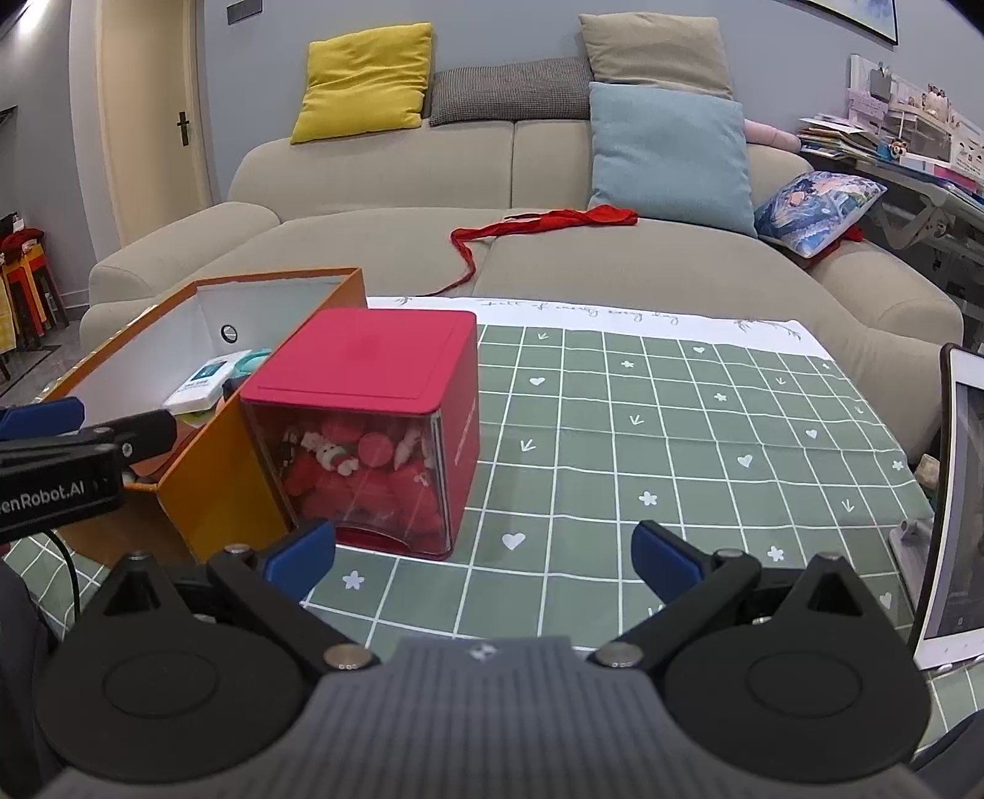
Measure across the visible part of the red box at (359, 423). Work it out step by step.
Physical size ≈ 15.7 cm
Opposite edges: (356, 545), (362, 308)
Size in pixels = √((362 - 356)² + (545 - 308)²) = 237 px
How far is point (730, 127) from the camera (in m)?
0.900
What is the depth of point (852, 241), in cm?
77.8
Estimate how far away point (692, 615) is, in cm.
7.1
